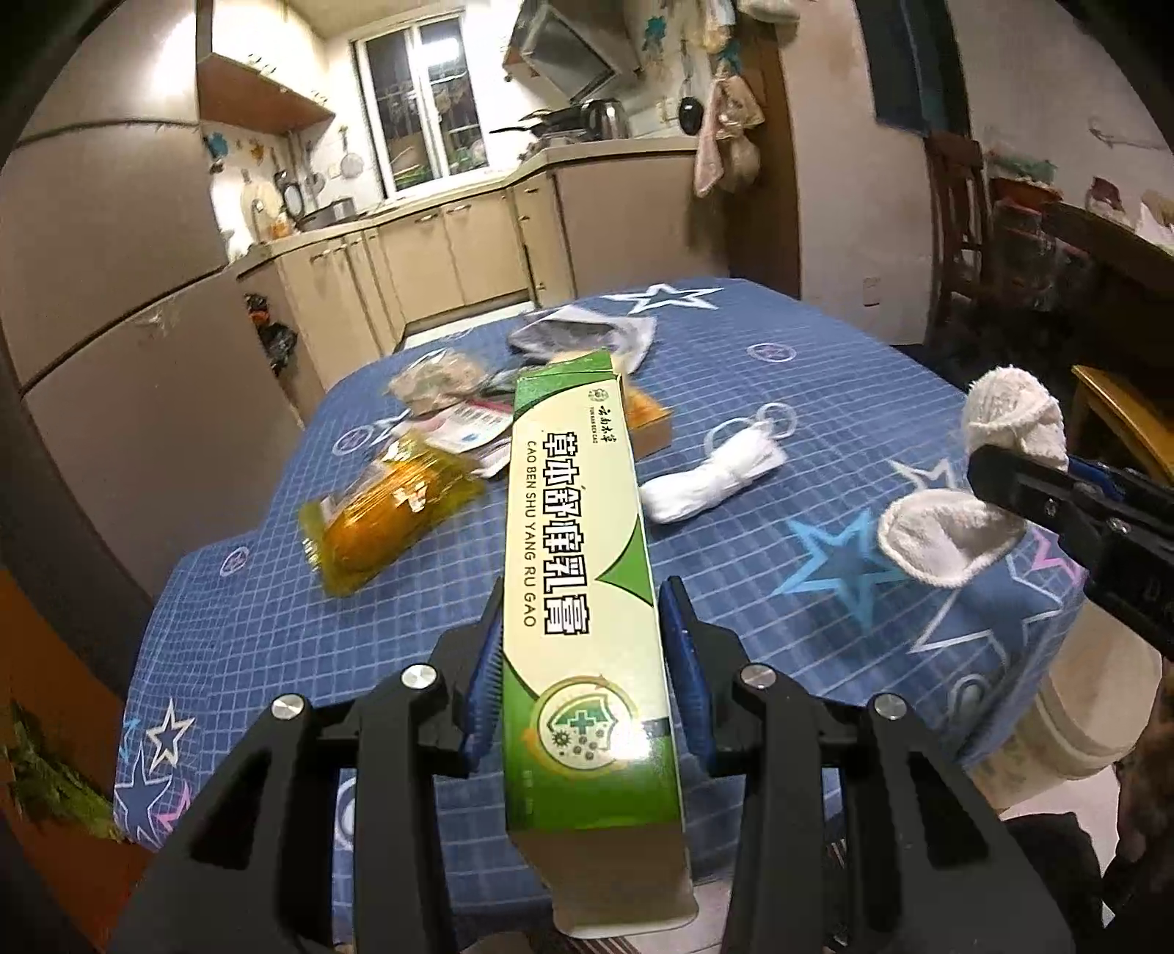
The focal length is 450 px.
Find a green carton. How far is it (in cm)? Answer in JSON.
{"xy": [580, 558], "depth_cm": 10.7}
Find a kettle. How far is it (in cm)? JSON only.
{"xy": [606, 118], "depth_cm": 117.7}
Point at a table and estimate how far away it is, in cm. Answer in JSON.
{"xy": [844, 353], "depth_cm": 35.4}
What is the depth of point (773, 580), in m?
0.191
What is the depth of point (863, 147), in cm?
83.0
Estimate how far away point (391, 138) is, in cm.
216.7
